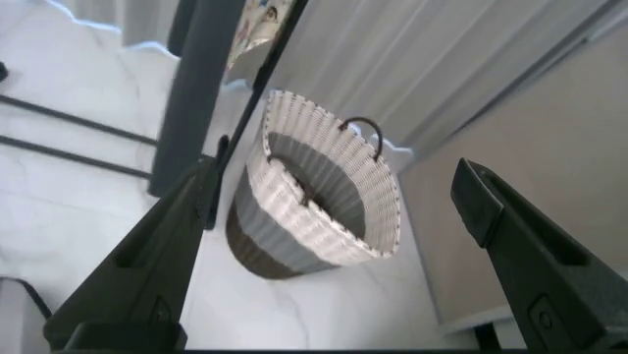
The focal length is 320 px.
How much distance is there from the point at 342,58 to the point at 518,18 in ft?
2.441

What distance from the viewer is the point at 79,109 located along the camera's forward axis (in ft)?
3.417

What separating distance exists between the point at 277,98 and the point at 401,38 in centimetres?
78.1

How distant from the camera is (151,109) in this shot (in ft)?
3.882

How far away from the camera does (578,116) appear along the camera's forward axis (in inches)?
44.09

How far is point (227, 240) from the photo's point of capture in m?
1.040

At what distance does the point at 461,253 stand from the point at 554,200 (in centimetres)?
39.6

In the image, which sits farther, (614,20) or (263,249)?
(614,20)

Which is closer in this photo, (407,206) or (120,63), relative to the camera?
(120,63)

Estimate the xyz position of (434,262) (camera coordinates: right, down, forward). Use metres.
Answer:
(0.555, 0.389, 1.410)

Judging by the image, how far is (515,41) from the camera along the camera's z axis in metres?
1.374

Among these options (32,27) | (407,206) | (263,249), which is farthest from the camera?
(407,206)

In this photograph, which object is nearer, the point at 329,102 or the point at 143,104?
the point at 143,104

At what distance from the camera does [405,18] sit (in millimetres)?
1305

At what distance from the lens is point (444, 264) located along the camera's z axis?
1.368m

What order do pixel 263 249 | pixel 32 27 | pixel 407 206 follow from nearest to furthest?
pixel 263 249, pixel 32 27, pixel 407 206

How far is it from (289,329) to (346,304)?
0.251 m

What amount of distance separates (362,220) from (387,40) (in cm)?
85.9

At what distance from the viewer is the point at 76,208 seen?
2.869 feet

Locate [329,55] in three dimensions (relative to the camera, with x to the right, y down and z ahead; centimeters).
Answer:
(8.6, -54.8, 145.0)

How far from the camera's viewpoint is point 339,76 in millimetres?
1542

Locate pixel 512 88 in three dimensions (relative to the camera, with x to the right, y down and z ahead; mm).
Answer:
(972, -418, 1500)

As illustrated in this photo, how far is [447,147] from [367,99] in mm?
471
